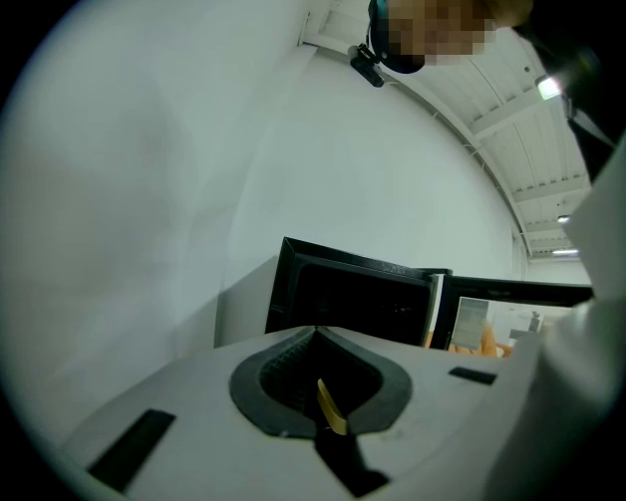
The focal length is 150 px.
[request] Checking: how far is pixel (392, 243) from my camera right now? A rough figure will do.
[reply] It's roughly 74 cm from the lens.
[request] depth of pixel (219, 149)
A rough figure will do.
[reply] Its depth is about 48 cm.
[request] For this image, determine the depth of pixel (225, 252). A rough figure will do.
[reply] The depth is 48 cm.
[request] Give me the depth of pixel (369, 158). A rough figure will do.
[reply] About 74 cm.
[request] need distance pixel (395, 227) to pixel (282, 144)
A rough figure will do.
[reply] They're about 70 cm apart.
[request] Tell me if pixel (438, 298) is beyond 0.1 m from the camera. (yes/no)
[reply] Yes.
